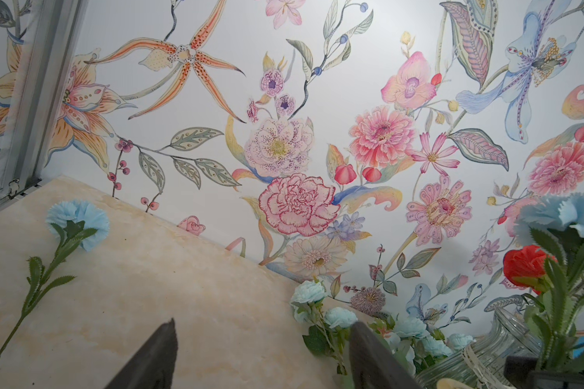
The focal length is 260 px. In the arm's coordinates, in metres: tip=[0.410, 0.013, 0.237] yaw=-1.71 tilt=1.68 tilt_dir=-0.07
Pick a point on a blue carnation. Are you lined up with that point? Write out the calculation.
Blue carnation: pixel (77, 211)
Where the gripper would land if lowered straight down: below the picture
Error right in the picture ≈ -0.176 m
Error up in the picture ≈ 0.233 m
Picture right, in the arm's axes = (cos(yaw), sin(yaw)) = (cos(-1.71), sin(-1.71)) = (-0.139, -0.990)
Picture up, in the arm's axes = (-sin(yaw), cos(yaw)) = (0.990, -0.139)
Move = error right * picture right + error up * picture up = -0.176 * (-0.139, -0.990) + 0.233 * (0.990, -0.139) = (0.255, 0.142) m
New position = tip + move = (0.410, 0.013) + (0.255, 0.142) = (0.665, 0.155) m
Distance to move = sqrt(0.255^2 + 0.142^2) = 0.292 m
Lined up (within 0.02 m)? 0.292 >= 0.02, so no
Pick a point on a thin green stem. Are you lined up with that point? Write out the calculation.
Thin green stem: pixel (23, 316)
Where the gripper would land if lowered straight down: below the picture
Error right in the picture ≈ -0.139 m
Error up in the picture ≈ 0.121 m
Picture right, in the arm's axes = (cos(yaw), sin(yaw)) = (cos(-1.71), sin(-1.71)) = (-0.139, -0.990)
Picture up, in the arm's axes = (-sin(yaw), cos(yaw)) = (0.990, -0.139)
Move = error right * picture right + error up * picture up = -0.139 * (-0.139, -0.990) + 0.121 * (0.990, -0.139) = (0.139, 0.121) m
New position = tip + move = (0.410, 0.013) + (0.139, 0.121) = (0.549, 0.134) m
Distance to move = sqrt(0.139^2 + 0.121^2) = 0.184 m
Lined up (within 0.02 m)? 0.184 >= 0.02, so no
